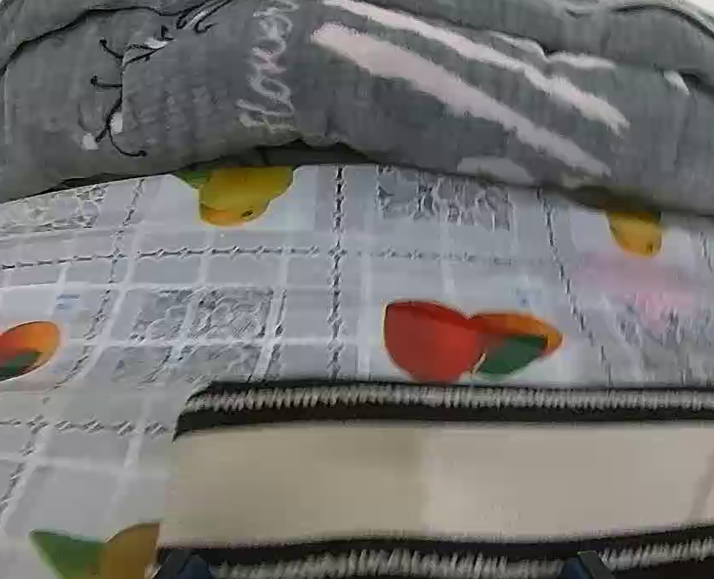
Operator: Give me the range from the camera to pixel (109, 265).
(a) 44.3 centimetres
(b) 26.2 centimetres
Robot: b
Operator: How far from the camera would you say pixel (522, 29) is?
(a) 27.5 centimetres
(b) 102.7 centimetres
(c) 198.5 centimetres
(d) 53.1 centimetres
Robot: a
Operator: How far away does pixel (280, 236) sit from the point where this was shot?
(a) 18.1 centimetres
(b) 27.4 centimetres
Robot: b
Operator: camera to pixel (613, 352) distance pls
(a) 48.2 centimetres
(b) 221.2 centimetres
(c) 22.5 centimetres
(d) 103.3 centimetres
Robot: c
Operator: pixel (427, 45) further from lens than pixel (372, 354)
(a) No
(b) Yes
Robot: b
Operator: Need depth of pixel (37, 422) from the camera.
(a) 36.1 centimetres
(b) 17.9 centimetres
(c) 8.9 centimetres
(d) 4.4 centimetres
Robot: b
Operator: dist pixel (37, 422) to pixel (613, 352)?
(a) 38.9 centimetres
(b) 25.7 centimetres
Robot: b
